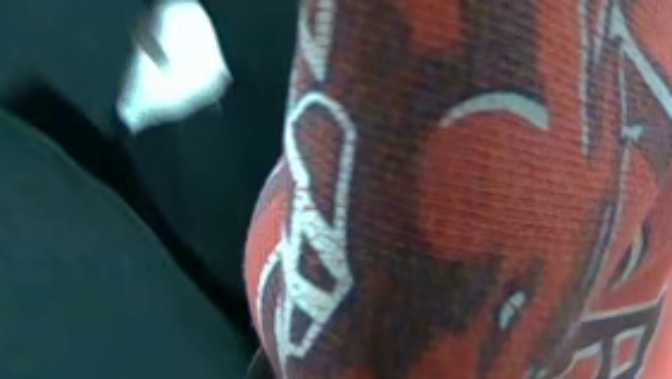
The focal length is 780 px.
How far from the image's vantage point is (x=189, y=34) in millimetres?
191

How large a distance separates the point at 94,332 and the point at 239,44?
0.075 m

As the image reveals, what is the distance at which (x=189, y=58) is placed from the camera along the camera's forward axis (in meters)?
0.189

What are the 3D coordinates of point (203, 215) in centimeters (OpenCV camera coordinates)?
(-3.0, 0.6, 18.1)

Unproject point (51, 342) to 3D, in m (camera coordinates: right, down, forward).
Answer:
(-0.063, 0.033, 0.178)

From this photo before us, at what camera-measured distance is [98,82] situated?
0.181 meters

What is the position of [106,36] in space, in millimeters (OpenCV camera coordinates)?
(-55, -36, 183)

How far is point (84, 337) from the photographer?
0.177 meters

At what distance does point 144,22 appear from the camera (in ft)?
0.611

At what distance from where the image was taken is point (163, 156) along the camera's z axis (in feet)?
0.597

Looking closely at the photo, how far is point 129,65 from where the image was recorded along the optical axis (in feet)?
0.602

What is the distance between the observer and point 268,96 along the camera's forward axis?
7.56 inches

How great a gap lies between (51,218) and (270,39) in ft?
0.220

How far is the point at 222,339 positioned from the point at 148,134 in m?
0.050

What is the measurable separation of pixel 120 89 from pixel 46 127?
0.061 feet

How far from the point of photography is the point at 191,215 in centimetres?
18.1
